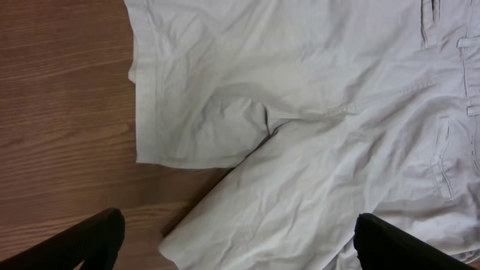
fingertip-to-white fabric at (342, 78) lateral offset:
Right 15.3 centimeters
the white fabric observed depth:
36.7 centimeters
